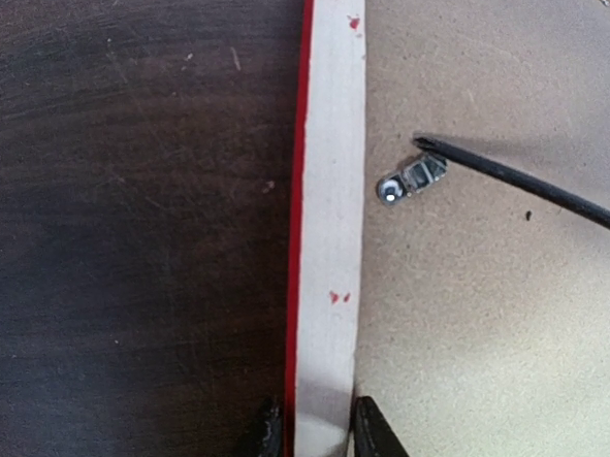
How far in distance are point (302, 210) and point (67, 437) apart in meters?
0.113

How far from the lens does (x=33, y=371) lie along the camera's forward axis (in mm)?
85

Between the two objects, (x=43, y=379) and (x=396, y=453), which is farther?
(x=43, y=379)

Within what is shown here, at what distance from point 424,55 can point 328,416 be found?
11.2 cm

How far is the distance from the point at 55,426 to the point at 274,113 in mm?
130

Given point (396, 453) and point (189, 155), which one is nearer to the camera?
point (396, 453)

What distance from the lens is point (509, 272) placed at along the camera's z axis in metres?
0.102

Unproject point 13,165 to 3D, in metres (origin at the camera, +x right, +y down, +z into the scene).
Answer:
(-0.097, -0.021, 0.086)

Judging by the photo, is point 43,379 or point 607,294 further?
point 607,294

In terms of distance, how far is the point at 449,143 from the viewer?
0.099 metres

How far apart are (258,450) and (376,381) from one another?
0.043 meters

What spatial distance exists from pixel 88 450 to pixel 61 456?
14mm

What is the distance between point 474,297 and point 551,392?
2.55 inches

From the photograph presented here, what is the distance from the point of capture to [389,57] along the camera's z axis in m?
0.097

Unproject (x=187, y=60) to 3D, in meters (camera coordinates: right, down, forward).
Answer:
(-0.037, -0.053, 0.097)

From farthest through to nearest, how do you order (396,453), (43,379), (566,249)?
(566,249)
(43,379)
(396,453)

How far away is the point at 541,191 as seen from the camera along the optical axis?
0.333ft

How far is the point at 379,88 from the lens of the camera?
96 millimetres

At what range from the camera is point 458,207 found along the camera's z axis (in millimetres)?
99

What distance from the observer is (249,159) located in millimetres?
100

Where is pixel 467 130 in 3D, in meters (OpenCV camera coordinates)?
(0.052, -0.032, 0.100)

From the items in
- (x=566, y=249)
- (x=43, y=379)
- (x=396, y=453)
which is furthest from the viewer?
(x=566, y=249)

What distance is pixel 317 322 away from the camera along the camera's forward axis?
0.268 ft
